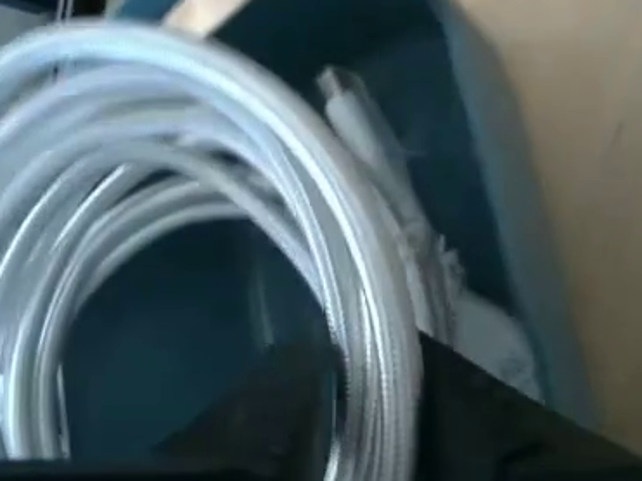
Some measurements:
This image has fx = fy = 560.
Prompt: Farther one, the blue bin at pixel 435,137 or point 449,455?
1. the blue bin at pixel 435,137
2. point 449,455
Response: 1

